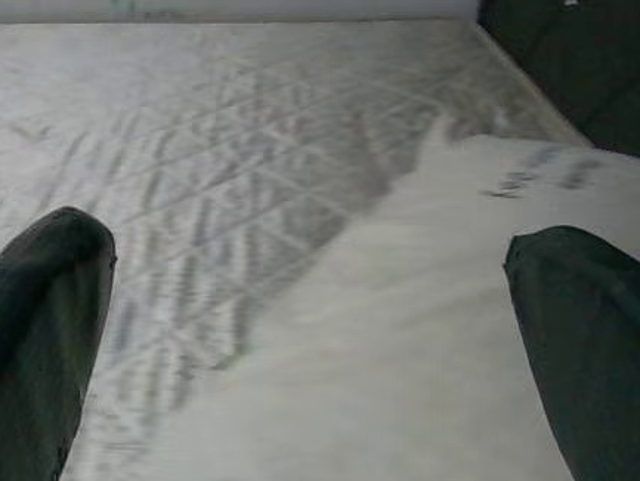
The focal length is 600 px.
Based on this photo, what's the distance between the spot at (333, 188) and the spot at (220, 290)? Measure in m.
0.250
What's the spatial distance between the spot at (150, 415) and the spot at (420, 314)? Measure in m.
0.267
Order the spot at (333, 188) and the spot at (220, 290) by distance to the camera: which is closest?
spot at (220, 290)
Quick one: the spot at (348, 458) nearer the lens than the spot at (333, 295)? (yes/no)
yes
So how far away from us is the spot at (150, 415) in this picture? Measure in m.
0.528
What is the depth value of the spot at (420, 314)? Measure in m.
0.417
